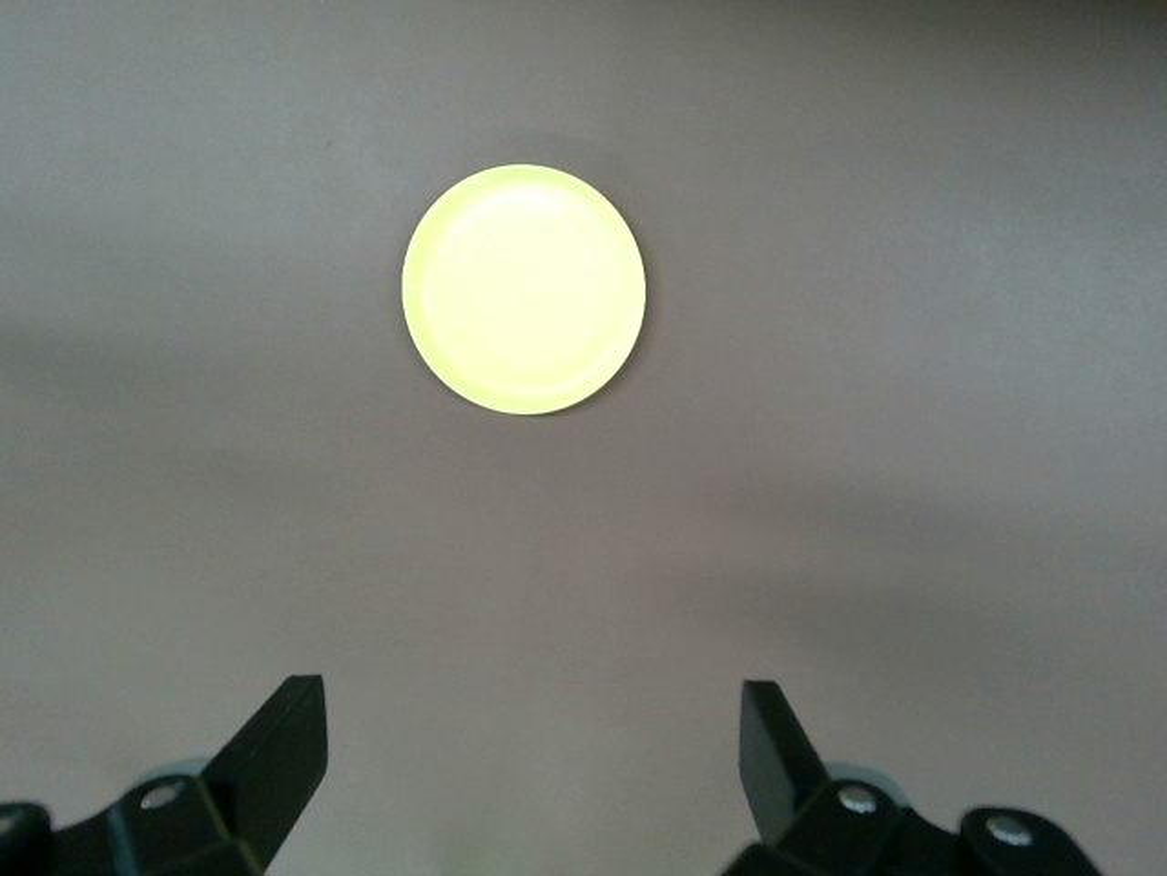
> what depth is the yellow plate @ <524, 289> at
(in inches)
Around 21.5 in
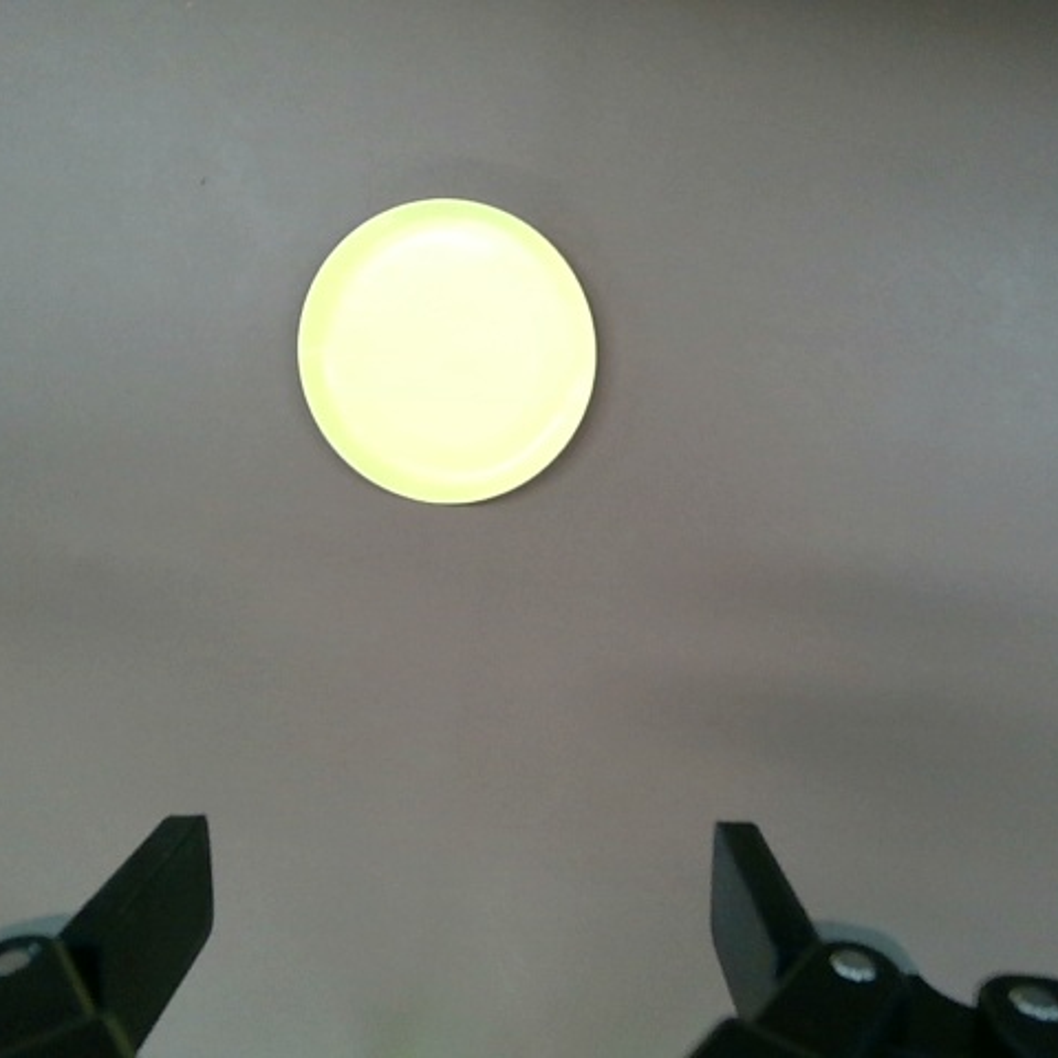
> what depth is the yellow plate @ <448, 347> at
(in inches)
Around 21.2 in
